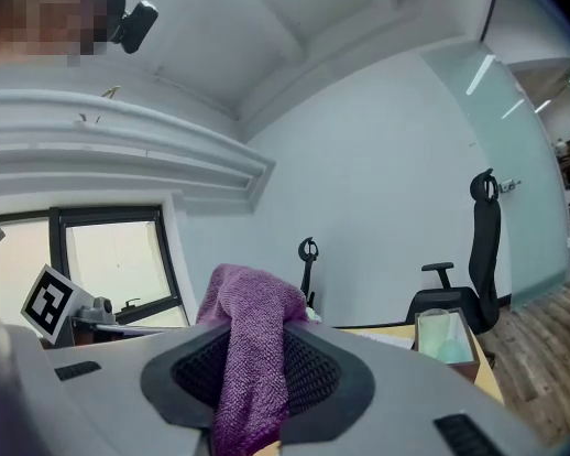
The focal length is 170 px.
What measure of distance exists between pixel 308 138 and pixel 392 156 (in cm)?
84.8

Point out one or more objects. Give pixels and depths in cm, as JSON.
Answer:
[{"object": "cloth", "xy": [249, 371], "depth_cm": 7.2}]

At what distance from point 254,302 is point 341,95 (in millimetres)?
2096

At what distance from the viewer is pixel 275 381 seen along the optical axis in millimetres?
73

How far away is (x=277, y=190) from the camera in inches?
75.58

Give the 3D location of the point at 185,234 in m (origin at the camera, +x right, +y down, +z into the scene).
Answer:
(-0.823, 0.041, 1.229)

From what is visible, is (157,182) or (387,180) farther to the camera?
(387,180)

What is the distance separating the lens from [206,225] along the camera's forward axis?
151.4 centimetres

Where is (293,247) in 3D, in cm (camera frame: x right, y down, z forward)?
(9.3, 21.2, 183.6)

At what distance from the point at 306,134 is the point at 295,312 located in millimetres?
1946

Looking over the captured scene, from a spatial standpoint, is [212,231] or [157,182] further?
[212,231]

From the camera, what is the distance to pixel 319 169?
165.7 centimetres

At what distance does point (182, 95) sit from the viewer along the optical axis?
156.5cm

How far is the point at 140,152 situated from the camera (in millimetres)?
911

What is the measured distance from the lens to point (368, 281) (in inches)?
56.48

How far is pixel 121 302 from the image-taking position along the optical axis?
85.4 centimetres

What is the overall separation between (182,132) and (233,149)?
1.672ft
